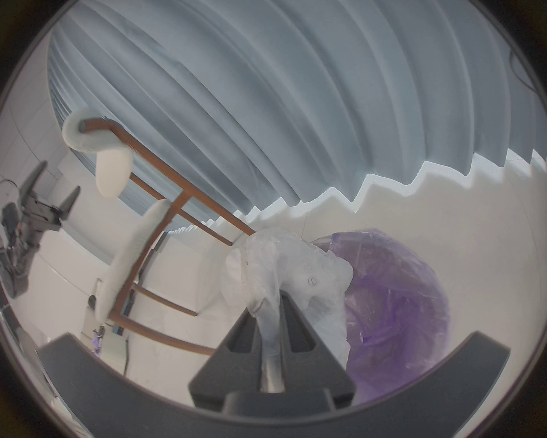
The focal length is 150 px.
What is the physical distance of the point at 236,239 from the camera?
0.81 meters

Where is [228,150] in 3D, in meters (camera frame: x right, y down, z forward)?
(-0.175, -0.272, 0.542)

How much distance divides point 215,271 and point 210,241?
315 millimetres

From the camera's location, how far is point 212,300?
2.081 ft

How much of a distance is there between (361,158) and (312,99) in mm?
238

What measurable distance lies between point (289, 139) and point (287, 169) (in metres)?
0.11

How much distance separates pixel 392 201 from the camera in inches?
14.74

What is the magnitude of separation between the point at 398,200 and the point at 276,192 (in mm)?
510

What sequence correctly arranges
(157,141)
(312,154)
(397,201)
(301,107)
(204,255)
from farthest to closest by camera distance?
(204,255)
(157,141)
(312,154)
(397,201)
(301,107)

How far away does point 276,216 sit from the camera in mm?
704

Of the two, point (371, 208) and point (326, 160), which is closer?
point (371, 208)

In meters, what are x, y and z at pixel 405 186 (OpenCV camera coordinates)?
(0.419, -0.103, 0.364)

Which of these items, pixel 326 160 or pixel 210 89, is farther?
pixel 326 160

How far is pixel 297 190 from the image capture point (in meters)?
0.57

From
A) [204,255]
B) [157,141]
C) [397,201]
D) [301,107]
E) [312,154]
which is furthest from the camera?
[204,255]

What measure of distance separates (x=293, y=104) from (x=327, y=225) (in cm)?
39.7

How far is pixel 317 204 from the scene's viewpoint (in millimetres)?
579

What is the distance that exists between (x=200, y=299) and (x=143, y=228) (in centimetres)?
61.5

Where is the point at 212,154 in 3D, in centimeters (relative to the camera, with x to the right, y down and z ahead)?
(-24.3, -25.8, 53.5)

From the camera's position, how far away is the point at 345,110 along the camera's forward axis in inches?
12.00

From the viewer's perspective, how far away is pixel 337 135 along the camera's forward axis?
31.7cm

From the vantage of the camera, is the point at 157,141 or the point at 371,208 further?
the point at 157,141

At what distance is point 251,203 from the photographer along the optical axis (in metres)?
0.78
